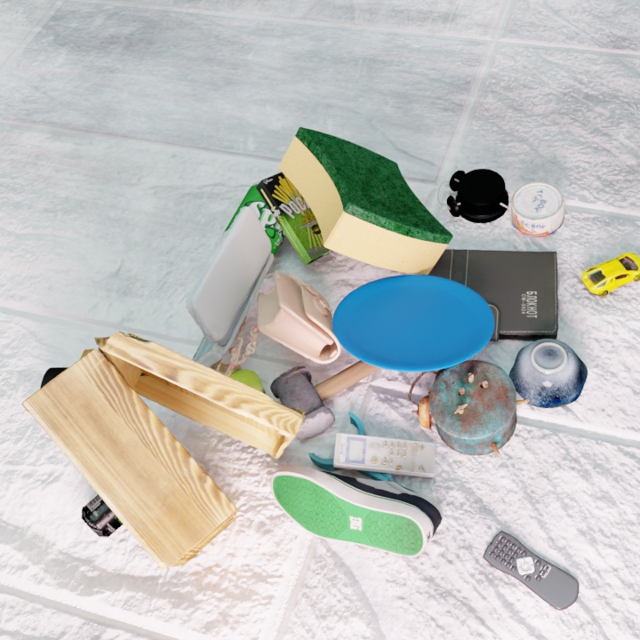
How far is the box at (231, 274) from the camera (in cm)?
118.2
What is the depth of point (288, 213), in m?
1.294
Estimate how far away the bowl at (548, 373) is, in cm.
114.3
